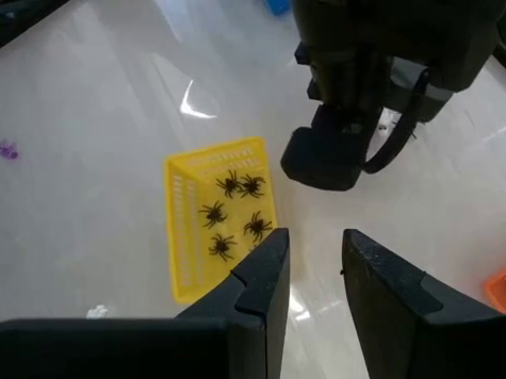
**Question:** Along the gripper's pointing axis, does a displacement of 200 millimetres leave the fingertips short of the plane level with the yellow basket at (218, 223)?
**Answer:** yes

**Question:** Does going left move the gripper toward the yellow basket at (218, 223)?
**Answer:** yes

